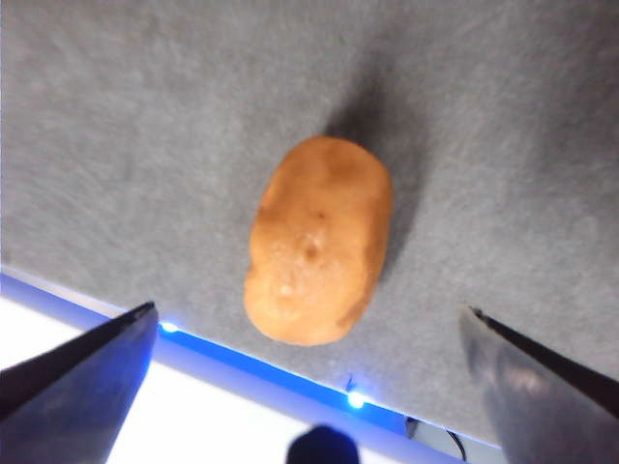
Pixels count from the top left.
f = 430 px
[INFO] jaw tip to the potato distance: 4.4 centimeters
